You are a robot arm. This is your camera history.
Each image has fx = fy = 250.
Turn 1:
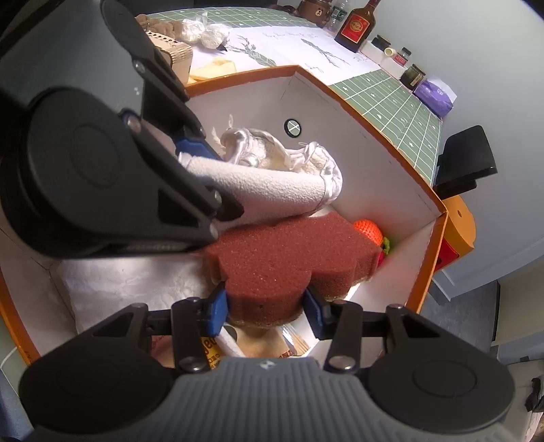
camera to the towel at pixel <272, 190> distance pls 16.2 centimetres
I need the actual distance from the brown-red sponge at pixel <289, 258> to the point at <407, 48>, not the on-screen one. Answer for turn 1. 104.6 centimetres
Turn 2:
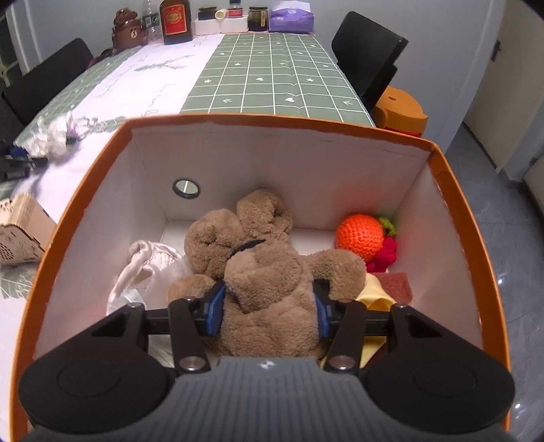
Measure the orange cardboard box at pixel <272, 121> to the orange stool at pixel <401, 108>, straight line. 82.1 centimetres
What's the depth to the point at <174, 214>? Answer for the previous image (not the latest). 8.7 centimetres
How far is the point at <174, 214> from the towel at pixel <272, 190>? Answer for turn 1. 8.6 centimetres
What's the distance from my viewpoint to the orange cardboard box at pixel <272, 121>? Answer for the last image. 13.8 centimetres
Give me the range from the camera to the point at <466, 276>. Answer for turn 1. 110.4 centimetres
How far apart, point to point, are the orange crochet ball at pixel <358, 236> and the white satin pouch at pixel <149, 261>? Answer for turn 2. 15.2 centimetres
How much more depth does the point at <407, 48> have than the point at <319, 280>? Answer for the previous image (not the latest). 55.0 centimetres
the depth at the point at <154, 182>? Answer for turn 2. 18.6 centimetres
